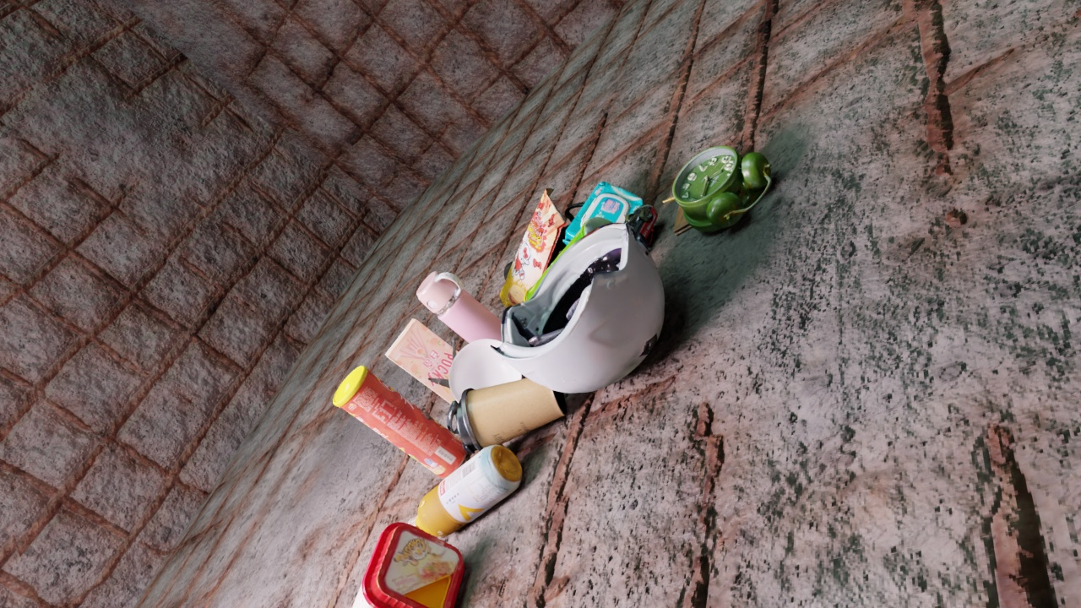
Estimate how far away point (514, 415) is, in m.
1.004
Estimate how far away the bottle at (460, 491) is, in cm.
104.2
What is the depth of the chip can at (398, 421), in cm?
119.1
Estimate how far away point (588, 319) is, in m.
0.921
